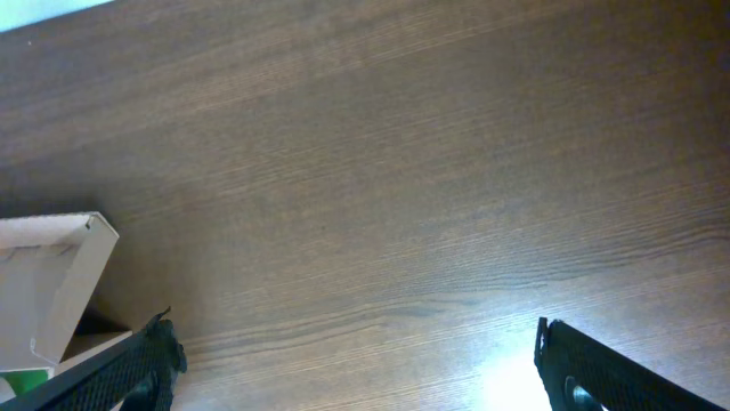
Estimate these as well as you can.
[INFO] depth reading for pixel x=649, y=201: 15.2 in.
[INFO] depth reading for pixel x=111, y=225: 16.1 in.
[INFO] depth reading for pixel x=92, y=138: 16.2 in.
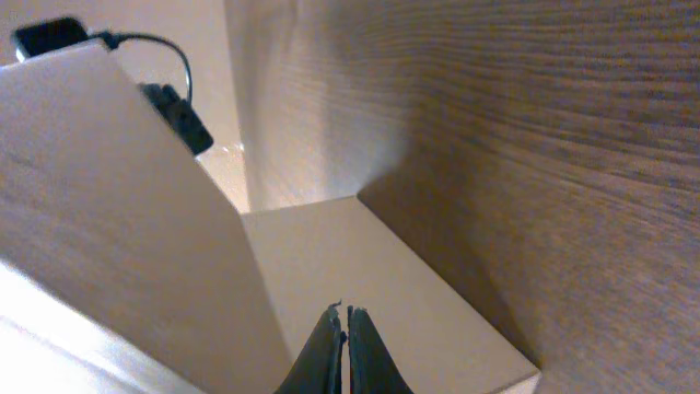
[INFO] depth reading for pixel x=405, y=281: 8.1 in.
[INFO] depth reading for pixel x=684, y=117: 3.8 in.
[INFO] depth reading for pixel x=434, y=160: 7.9 in.
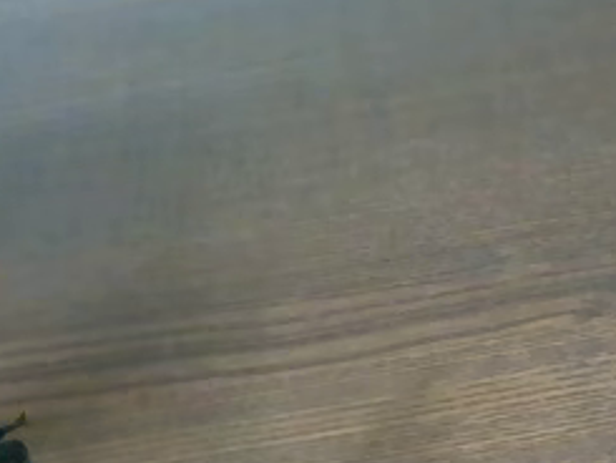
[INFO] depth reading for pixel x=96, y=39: 18.2 in.
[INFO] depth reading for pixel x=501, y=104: 14.0 in.
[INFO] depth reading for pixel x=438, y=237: 12.2 in.
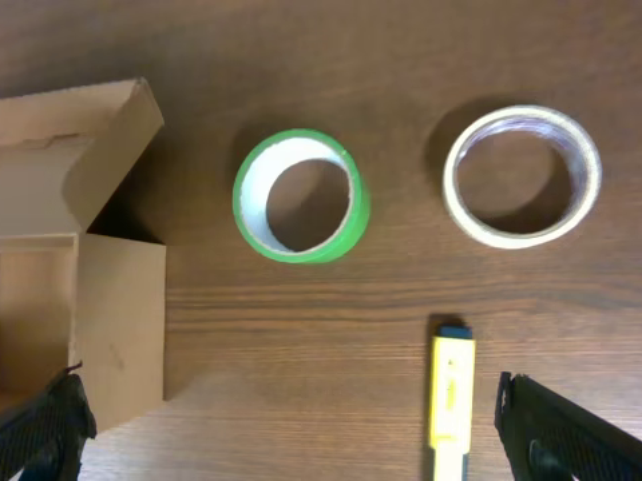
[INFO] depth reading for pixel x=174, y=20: 15.0 in.
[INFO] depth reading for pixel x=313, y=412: 12.8 in.
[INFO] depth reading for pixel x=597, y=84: 11.9 in.
